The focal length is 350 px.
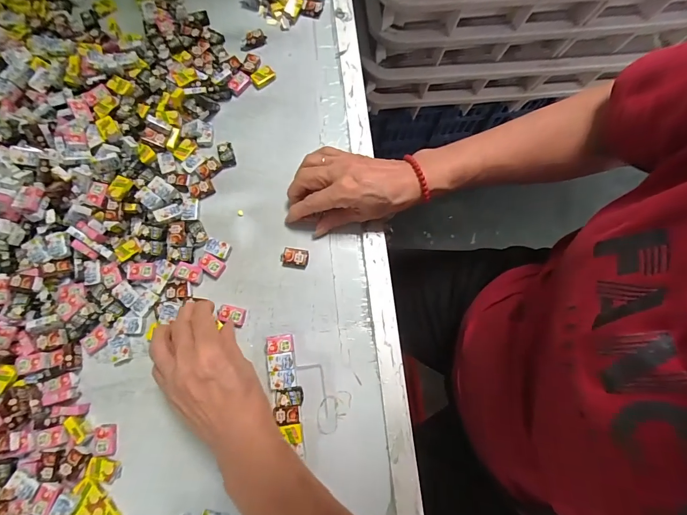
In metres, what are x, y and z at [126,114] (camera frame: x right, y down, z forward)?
(-0.243, -0.159, 0.376)

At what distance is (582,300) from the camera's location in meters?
0.240

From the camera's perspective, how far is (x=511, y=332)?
1.142 ft

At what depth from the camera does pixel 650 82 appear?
26.3 centimetres

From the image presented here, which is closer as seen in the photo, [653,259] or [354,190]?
[653,259]

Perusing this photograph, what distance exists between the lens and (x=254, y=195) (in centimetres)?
38.3

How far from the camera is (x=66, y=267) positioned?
1.120 feet

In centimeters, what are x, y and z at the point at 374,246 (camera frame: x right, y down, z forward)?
(3.2, -1.1, 37.2)

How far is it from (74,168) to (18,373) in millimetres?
208

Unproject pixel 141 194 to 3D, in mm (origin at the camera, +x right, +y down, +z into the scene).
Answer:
(-218, -67, 360)

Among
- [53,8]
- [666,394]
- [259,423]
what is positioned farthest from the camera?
[53,8]

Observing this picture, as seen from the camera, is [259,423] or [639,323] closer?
[639,323]

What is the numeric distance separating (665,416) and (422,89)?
59.3cm

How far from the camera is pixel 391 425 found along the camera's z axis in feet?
1.106

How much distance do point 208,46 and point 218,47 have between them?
0.013 m

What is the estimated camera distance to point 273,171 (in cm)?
39.7

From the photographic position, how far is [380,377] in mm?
346

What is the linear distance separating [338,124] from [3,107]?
0.371m

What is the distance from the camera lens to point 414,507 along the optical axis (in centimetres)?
32.1

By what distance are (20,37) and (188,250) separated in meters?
0.351

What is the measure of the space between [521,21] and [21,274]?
717mm

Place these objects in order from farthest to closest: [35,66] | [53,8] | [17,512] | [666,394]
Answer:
1. [53,8]
2. [35,66]
3. [17,512]
4. [666,394]
